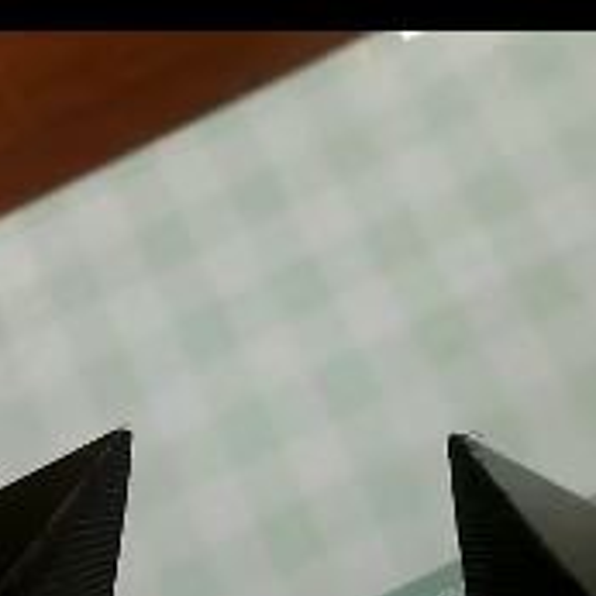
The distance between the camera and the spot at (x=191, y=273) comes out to 605 mm.
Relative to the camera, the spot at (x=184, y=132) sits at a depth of 626 mm.
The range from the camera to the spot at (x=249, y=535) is 554 mm.
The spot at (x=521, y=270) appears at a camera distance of 576 mm.
